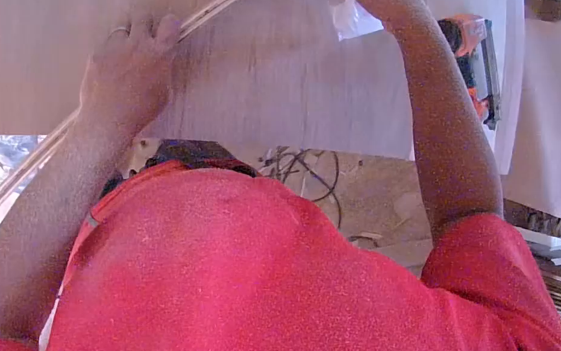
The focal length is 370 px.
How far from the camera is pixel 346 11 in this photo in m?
0.408

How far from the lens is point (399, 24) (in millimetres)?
363

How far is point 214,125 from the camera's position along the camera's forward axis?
1.499 ft

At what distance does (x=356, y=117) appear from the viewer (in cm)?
54.4

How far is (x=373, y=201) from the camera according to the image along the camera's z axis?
1895 mm

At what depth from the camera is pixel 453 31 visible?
521 mm

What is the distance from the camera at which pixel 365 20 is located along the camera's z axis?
405mm

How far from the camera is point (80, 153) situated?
0.296 meters
